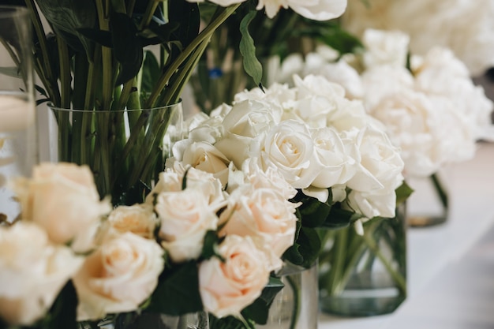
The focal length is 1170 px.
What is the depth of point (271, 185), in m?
0.978
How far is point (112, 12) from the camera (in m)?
1.008
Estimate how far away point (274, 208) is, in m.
0.949
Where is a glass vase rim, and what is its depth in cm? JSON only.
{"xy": [111, 110], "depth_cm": 107.1}
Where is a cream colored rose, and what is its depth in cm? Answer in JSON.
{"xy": [63, 203], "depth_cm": 84.0}
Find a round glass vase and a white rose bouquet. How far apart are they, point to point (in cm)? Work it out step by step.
Round glass vase: pixel (116, 146), depth ≈ 108.7 cm
White rose bouquet: pixel (299, 160), depth ≈ 105.2 cm
Gap across the image ≈ 16.9 cm
Depth gap = 108.7 - 105.2 = 3.5 cm
Distance = √(gap across the image² + depth gap²) = √(16.9² + 3.5²) = 17.3 cm
